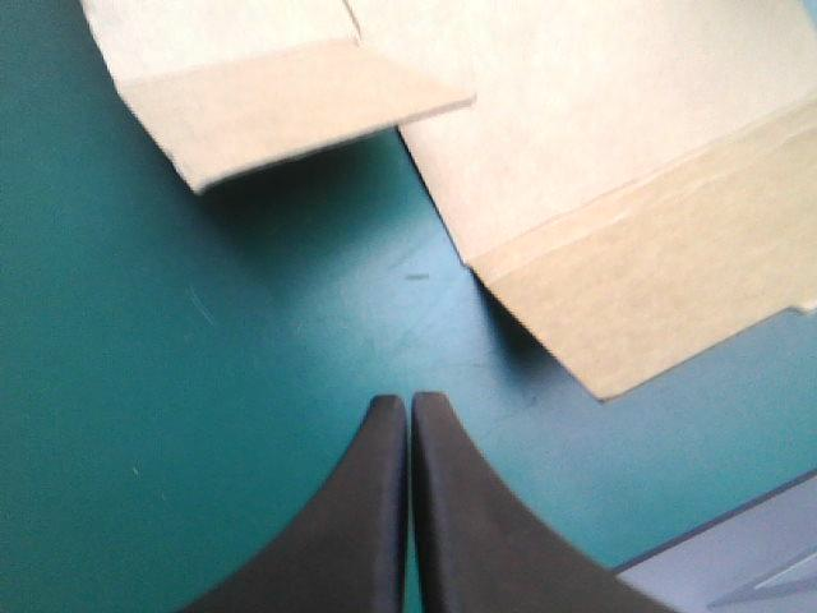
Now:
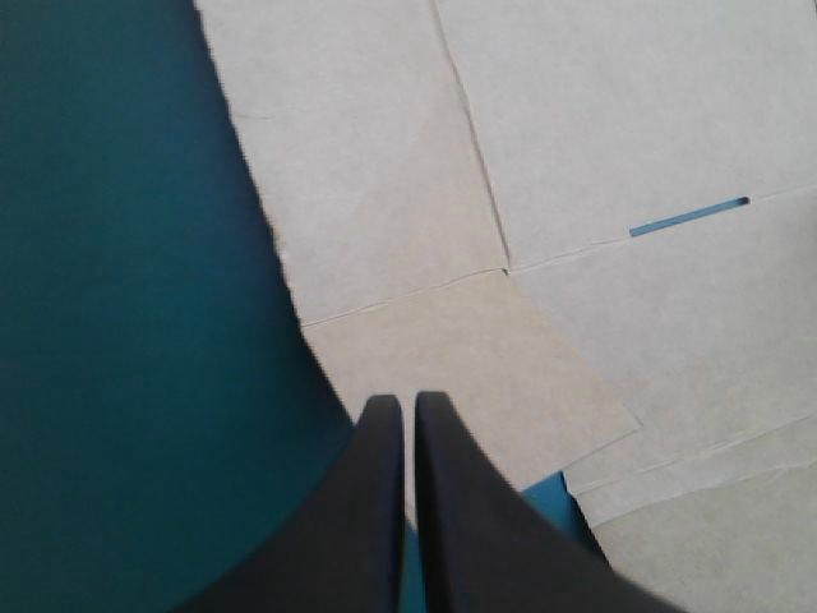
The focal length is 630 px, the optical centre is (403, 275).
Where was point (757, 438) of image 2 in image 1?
[673, 173]
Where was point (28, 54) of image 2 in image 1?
out of view
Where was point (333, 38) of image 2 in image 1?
out of view
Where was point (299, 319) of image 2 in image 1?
[142, 117]
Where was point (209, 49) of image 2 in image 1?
out of view
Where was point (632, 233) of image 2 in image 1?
out of view
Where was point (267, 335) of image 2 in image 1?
[112, 139]
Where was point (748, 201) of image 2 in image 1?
out of view
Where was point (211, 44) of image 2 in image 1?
out of view
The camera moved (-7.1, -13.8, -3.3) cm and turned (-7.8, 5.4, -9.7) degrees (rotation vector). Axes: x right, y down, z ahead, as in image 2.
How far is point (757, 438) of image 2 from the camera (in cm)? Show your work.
Same point in image 1: (673, 173)
Lens distortion: small
With the camera's turn undone = (673, 173) rotated by (7.8, -5.4, 9.7) degrees = (632, 131)
Shift in y = 131 - 438 = -307 px
Pixels from centre = 131 - 275 = -144 px
Depth = (focal length * move down - pixels from centre * move ahead) / shift = (630 * (-13.8) - (-144) * (-3.3)) / (-307) = (-8694 - 475.2) / (-307) = -9169.2 / (-307) = 29.9 cm
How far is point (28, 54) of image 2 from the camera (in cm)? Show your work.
Same point in image 1: out of view, so can't triangulate
Estimated depth ≈ 26.1 cm
